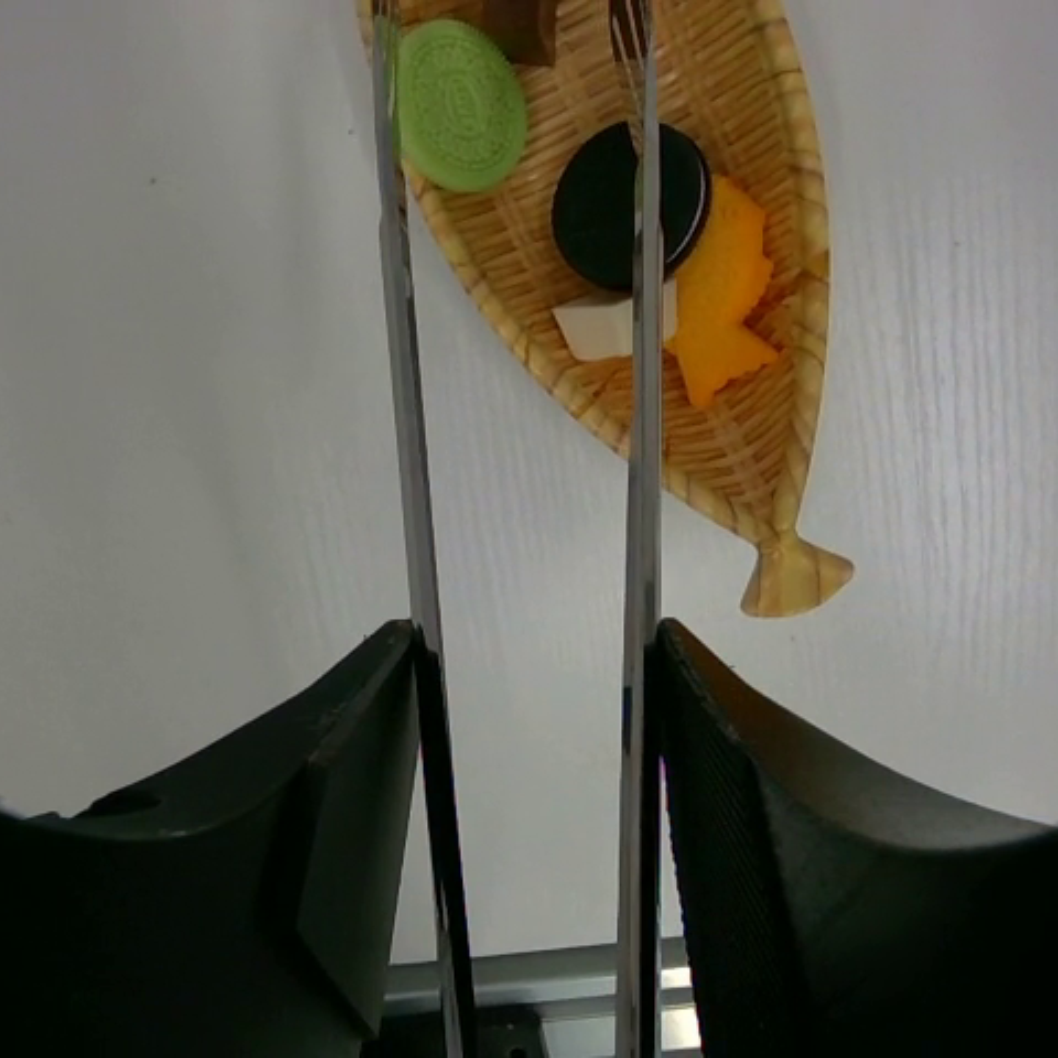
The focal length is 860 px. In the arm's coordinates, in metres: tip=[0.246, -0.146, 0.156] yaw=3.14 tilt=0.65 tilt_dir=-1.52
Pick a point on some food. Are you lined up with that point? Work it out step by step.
Food: at (724, 276)
Where the gripper would land if lowered vertically: (555, 495)
Offset right in the image ~ 0.048 m
Offset up in the image ~ 0.068 m
Image right, in the arm's axes = (cos(yaw), sin(yaw)) = (cos(3.14), sin(3.14)) = (-1.000, 0.002)
Image up, in the arm's axes = (-sin(yaw), cos(yaw)) = (-0.002, -1.000)
Move = offset right * image right + offset up * image up = 0.048 * (-1.000, 0.002) + 0.068 * (-0.002, -1.000) = (-0.048, -0.068) m
New position = tip + move = (0.246, -0.146) + (-0.048, -0.068) = (0.198, -0.214) m
Length of the move = sqrt((-0.048)**2 + (-0.068)**2) = 0.083 m
Lined up (within 0.02 m)? 0.083 >= 0.02, so no
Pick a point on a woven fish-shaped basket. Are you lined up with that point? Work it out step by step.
Woven fish-shaped basket: at (732, 89)
Where the gripper would land if lowered vertically: (555, 495)
Offset right in the image ~ 0.050 m
Offset up in the image ~ 0.118 m
Image right, in the arm's axes = (cos(yaw), sin(yaw)) = (cos(3.14), sin(3.14)) = (-1.000, 0.002)
Image up, in the arm's axes = (-sin(yaw), cos(yaw)) = (-0.002, -1.000)
Move = offset right * image right + offset up * image up = 0.050 * (-1.000, 0.002) + 0.118 * (-0.002, -1.000) = (-0.050, -0.118) m
New position = tip + move = (0.246, -0.146) + (-0.050, -0.118) = (0.196, -0.264) m
Length of the move = sqrt((-0.050)**2 + (-0.118)**2) = 0.128 m
Lined up (within 0.02 m)? 0.128 >= 0.02, so no
